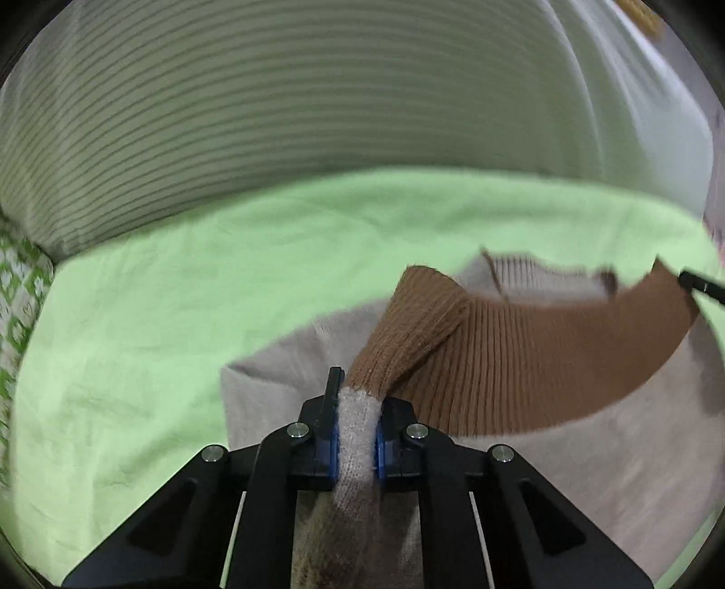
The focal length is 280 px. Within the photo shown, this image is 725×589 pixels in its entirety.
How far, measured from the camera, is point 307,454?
0.231ft

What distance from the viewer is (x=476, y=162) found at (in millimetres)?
224

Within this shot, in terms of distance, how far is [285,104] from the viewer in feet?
0.527

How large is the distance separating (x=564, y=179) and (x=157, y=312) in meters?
0.428

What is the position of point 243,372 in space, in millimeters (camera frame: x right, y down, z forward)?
(-72, 43, 159)

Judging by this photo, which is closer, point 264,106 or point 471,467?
point 471,467

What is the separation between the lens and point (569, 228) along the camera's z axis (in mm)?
218

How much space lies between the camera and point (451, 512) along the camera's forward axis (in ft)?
0.150

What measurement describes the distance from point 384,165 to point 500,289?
13.9cm

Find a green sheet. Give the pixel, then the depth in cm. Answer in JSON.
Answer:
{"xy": [181, 340], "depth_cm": 17.4}

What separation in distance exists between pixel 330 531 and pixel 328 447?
0.095 ft

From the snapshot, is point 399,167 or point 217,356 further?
point 399,167

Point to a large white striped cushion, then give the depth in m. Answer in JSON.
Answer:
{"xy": [317, 113], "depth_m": 0.168}

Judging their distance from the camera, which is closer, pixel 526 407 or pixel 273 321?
pixel 526 407

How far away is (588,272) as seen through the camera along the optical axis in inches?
7.74

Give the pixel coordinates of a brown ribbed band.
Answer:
(544, 354)

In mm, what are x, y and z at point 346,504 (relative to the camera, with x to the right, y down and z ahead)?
(-4, 59, 66)

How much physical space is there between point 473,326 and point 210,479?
0.154 metres

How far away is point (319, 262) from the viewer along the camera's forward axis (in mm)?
200

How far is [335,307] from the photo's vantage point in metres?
0.183

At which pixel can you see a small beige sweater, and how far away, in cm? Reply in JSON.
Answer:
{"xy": [567, 453], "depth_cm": 11.9}
